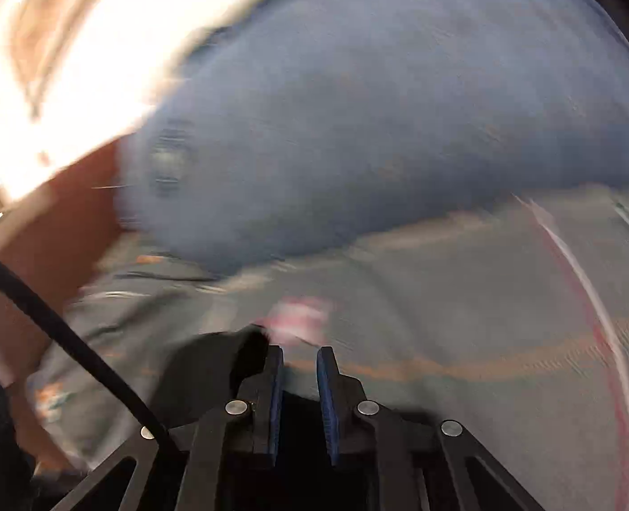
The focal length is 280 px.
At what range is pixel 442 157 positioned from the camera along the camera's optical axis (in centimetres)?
30.4

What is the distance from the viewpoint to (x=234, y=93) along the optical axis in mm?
386

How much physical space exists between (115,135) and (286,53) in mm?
724

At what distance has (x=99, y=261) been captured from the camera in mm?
579

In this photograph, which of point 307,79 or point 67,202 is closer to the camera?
point 307,79

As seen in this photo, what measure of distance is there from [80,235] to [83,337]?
0.36 meters

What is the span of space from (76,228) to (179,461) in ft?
2.57

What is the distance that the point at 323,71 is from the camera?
0.32 m

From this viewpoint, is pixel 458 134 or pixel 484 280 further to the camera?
pixel 458 134

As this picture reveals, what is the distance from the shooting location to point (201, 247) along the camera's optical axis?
52.1 cm

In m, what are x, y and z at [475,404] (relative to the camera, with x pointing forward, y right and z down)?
(0.134, 0.104, 0.090)

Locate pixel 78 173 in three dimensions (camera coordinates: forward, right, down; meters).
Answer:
(0.555, -0.672, -0.260)

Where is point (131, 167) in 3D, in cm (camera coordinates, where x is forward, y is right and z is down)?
(55.3, -44.8, -23.3)

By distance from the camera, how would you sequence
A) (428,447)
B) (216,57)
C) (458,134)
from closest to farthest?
(428,447), (458,134), (216,57)

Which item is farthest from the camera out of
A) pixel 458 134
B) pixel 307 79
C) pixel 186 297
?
pixel 186 297

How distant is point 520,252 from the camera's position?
21.5 cm

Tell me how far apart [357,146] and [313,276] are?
0.19m

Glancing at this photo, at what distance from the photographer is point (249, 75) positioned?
0.37 m

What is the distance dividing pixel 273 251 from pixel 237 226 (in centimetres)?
7.9

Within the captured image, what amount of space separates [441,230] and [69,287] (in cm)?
80.9

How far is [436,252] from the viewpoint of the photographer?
0.28 m

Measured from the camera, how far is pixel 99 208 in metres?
0.60
